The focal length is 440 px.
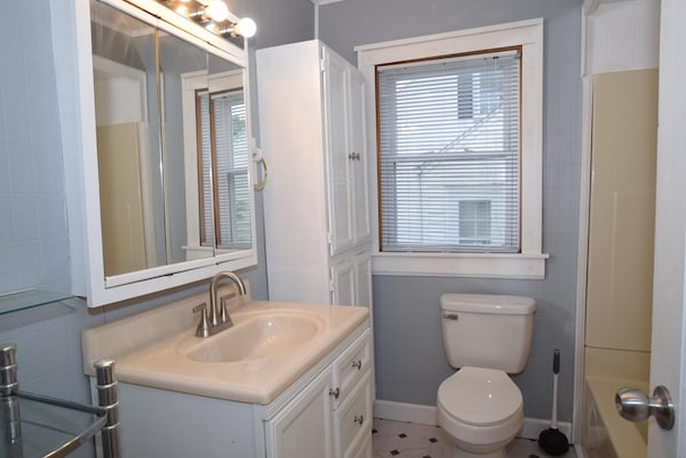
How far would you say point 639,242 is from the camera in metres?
2.14

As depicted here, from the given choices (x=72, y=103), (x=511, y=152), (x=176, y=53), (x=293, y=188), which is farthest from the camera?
(x=511, y=152)

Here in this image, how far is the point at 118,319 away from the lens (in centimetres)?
128

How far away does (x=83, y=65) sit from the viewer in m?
1.08

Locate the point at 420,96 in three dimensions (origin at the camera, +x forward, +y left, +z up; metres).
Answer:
(2.43, -0.43, 0.72)

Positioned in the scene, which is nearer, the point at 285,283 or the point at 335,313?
the point at 335,313

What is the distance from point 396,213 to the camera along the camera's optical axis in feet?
8.31

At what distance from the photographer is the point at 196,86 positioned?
5.10ft

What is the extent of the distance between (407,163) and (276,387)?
1.71 meters

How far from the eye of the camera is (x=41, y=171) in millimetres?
1068

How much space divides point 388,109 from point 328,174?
81 cm

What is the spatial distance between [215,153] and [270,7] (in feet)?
2.86

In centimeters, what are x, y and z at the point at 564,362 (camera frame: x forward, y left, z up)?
(230, -113, -68)

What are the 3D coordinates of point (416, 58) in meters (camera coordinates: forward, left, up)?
(2.39, -0.39, 0.92)

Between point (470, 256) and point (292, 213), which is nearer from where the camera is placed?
point (292, 213)

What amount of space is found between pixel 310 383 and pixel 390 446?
135cm

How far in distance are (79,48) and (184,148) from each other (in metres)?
0.47

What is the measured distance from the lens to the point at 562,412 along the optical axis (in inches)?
91.6

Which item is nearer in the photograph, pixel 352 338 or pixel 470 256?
pixel 352 338

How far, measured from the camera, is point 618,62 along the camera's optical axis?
6.95ft

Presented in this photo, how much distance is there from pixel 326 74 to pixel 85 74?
1.02 meters

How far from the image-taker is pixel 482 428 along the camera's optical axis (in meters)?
1.75

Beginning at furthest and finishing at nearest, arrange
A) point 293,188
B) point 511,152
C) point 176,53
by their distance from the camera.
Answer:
point 511,152
point 293,188
point 176,53
